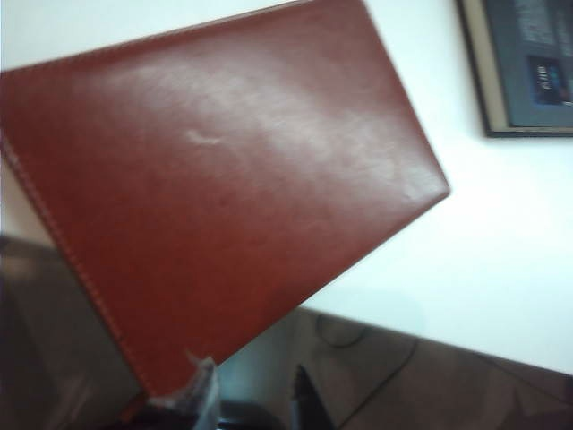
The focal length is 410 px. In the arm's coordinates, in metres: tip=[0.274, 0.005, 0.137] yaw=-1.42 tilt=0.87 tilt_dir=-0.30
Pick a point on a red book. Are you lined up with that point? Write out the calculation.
Red book: at (216, 179)
Where the gripper would land if lowered straight down: (172, 351)
Error right in the picture ~ 0.012 m
Error up in the picture ~ 0.077 m
Picture right, in the arm's axes = (cos(yaw), sin(yaw)) = (cos(-1.42), sin(-1.42)) = (0.150, -0.989)
Picture up, in the arm's axes = (-sin(yaw), cos(yaw)) = (0.989, 0.150)
Move = error right * picture right + error up * picture up = 0.012 * (0.150, -0.989) + 0.077 * (0.989, 0.150) = (0.078, 0.000) m
Goal = tip + move = (0.274, 0.005) + (0.078, 0.000) = (0.352, 0.005) m
Length of the move = sqrt(0.078**2 + 0.000**2) = 0.078 m
Lined up (within 0.02 m)? 0.078 >= 0.02, so no
